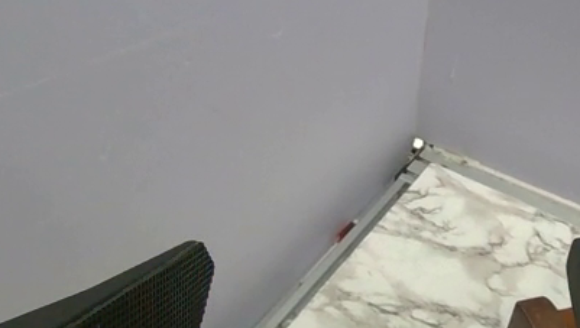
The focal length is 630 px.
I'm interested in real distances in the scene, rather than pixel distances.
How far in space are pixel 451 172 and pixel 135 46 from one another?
17.77 inches

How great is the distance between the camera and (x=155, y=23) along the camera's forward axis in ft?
1.226

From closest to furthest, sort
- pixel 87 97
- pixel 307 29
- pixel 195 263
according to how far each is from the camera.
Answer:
pixel 195 263
pixel 87 97
pixel 307 29

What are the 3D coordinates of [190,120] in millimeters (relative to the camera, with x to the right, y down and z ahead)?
(-62, -28, 430)

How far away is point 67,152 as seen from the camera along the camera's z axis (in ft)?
1.189

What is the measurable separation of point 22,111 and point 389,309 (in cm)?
37.0

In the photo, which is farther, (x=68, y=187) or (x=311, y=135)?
(x=311, y=135)

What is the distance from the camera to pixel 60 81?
0.342 metres

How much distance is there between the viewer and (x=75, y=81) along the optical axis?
1.143 feet

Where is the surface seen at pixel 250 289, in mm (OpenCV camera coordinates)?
(-33, 115, 585)

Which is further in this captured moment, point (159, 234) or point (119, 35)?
point (159, 234)

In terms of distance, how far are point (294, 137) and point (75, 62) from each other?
0.757ft

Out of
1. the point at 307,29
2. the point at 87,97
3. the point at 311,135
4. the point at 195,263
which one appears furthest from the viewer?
the point at 311,135

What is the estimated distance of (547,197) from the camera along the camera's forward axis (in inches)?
26.74

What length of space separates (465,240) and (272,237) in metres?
0.207

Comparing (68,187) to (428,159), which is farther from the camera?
(428,159)

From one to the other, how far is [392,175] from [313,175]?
0.203 m

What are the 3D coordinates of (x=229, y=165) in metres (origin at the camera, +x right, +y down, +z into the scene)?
(-0.043, 0.001, 0.485)

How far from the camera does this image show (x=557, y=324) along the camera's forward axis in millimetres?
256

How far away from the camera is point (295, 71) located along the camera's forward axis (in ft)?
1.664

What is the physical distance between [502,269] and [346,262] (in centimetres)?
15.9

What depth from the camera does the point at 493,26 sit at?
2.040 feet

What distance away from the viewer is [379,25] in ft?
1.928
